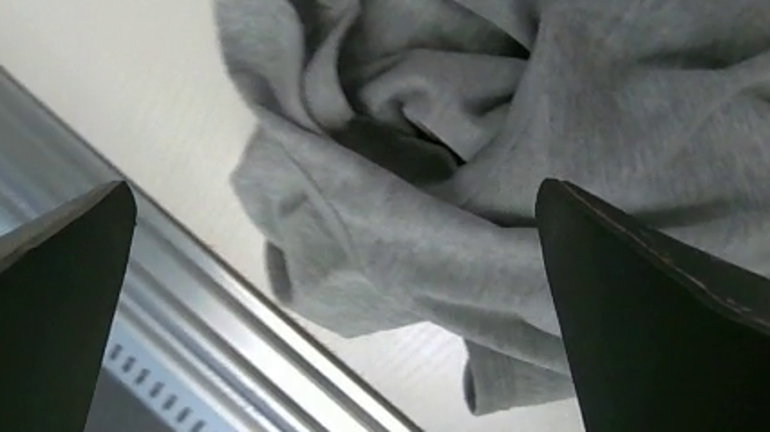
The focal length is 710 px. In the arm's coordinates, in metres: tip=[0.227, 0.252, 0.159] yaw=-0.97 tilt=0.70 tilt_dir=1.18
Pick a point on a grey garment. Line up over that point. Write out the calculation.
Grey garment: pixel (458, 17)
Going straight down, the gripper lands at: (459, 88)
Offset right in the picture ~ -0.005 m
Offset up in the picture ~ 0.021 m
Picture right, in the arm's axes = (cos(yaw), sin(yaw)) = (cos(-0.97), sin(-0.97)) = (0.565, -0.825)
Picture up, in the arm's axes = (-sin(yaw), cos(yaw)) = (0.825, 0.565)
Move = offset right * picture right + offset up * picture up = -0.005 * (0.565, -0.825) + 0.021 * (0.825, 0.565) = (0.015, 0.016) m
Target = tip + move = (0.227, 0.252) + (0.015, 0.016) = (0.242, 0.268) m
Length of the move = sqrt(0.015**2 + 0.016**2) = 0.022 m
Already lined up (within 0.02 m)? 0.022 >= 0.02, so no
